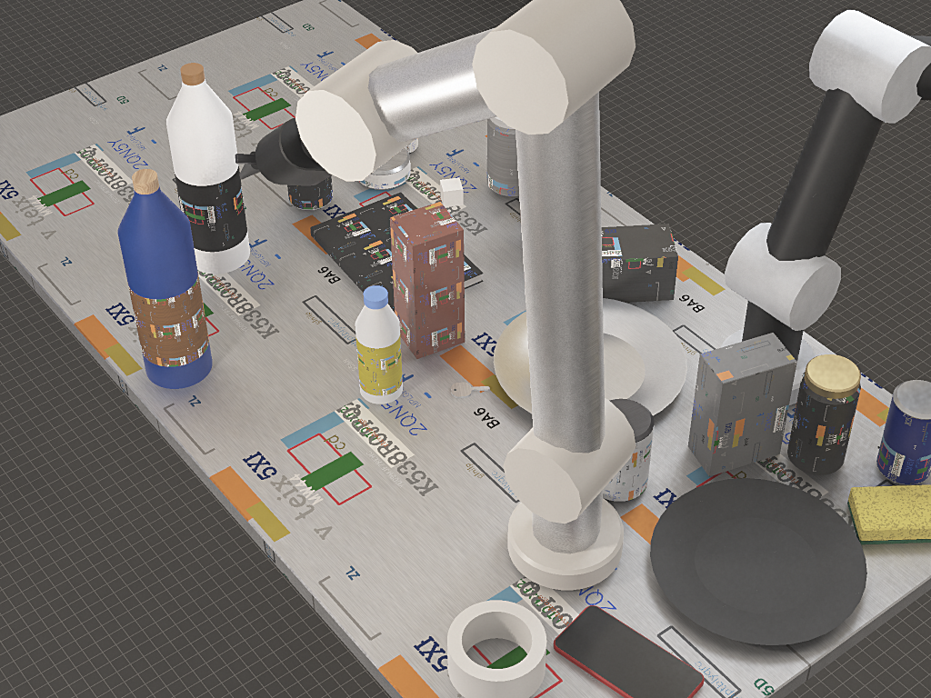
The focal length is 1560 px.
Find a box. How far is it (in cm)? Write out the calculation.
Position in the image: (428, 278)
Opposite edges: (393, 282), (463, 278)
Apparent size = sqrt((463 - 393)^2 + (282 - 278)^2) = 70 px
Physical size ≈ 9.5 cm
Depth = focal length * physical size / apparent size = 1560 * 9.5 / 70 = 211.7 cm
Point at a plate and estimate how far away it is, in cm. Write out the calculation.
Position in the image: (758, 562)
Opposite edges: (651, 540), (866, 583)
Apparent size = sqrt((866 - 651)^2 + (583 - 540)^2) = 219 px
Physical size ≈ 24.7 cm
Depth = focal length * physical size / apparent size = 1560 * 24.7 / 219 = 175.9 cm
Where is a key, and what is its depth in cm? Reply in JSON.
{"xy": [465, 390], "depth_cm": 202.5}
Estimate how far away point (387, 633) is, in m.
1.745
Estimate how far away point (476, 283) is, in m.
2.186
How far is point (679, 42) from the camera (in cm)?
407.1
